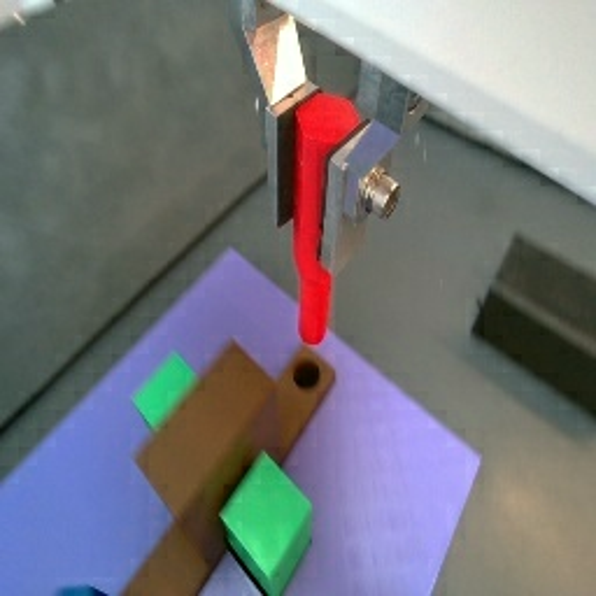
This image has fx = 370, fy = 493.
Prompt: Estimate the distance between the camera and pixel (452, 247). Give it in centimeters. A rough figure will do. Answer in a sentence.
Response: From the lens, pixel (452, 247) is about 40 cm away.

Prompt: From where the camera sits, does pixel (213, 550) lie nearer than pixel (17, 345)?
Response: Yes.

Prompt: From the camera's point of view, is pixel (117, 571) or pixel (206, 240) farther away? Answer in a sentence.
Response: Of pixel (206, 240) and pixel (117, 571), the one with the larger depth is pixel (206, 240).

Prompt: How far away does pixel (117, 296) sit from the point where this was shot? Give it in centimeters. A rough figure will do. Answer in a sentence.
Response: Along the camera's viewing axis, pixel (117, 296) is 35 cm out.

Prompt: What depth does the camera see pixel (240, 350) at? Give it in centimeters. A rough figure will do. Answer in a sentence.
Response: From the viewpoint of this photo, pixel (240, 350) is 18 cm away.

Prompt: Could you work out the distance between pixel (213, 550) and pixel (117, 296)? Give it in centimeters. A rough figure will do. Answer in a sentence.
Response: The vector from pixel (213, 550) to pixel (117, 296) has a length of 23 cm.

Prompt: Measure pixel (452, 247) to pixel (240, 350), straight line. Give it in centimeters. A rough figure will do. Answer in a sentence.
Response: As the crow flies, pixel (452, 247) to pixel (240, 350) is 31 cm.

